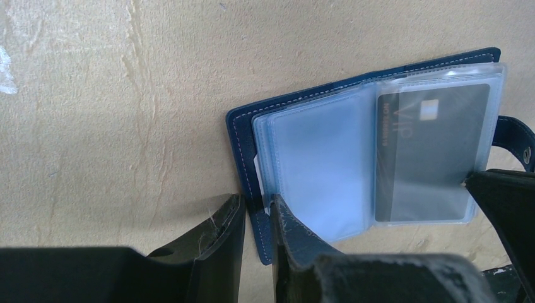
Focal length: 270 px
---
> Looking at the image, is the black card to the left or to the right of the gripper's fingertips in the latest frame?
Right
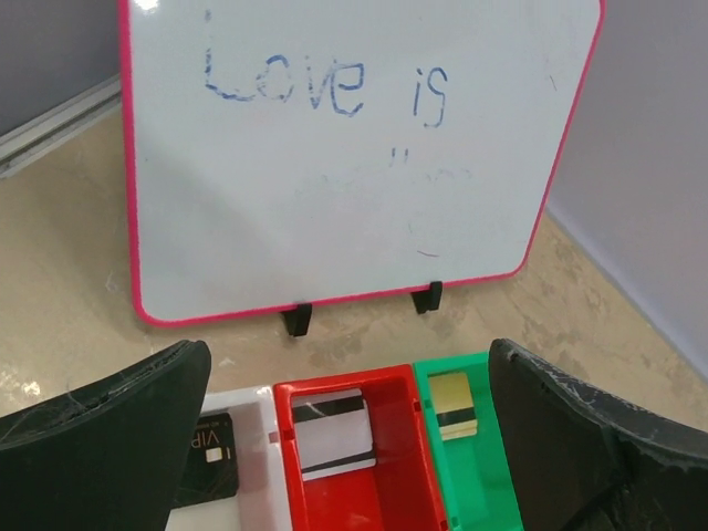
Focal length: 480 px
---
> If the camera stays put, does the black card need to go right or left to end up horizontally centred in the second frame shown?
Right
